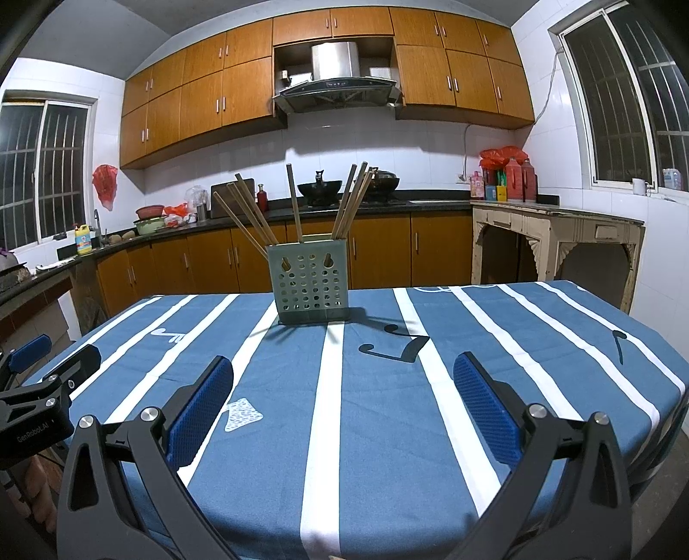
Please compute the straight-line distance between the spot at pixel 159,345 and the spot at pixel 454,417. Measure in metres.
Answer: 0.48 m
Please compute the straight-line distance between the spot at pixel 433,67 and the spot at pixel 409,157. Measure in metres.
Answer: 0.81 m
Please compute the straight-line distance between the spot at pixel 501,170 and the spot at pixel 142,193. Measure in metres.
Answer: 3.46 m
